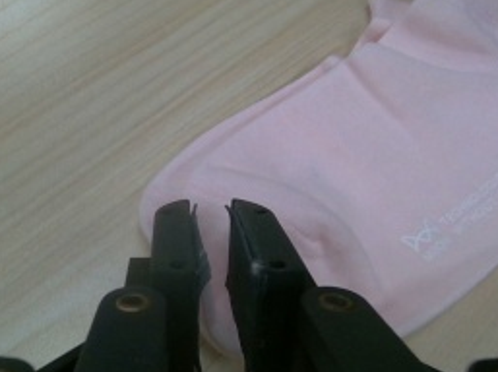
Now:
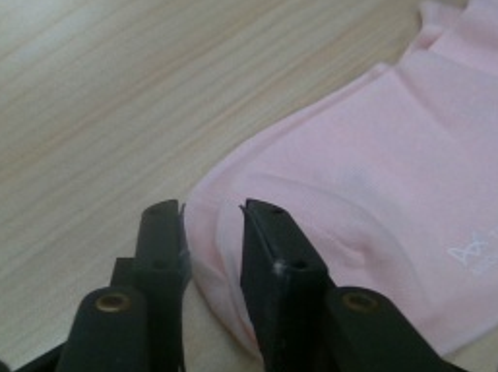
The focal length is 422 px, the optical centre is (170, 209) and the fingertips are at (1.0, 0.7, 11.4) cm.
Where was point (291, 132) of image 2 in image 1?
[248, 125]
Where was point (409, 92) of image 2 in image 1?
[361, 84]
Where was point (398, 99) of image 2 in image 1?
[350, 91]
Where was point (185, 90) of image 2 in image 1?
[124, 86]
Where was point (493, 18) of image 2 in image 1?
[437, 12]
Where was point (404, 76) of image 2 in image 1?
[355, 68]
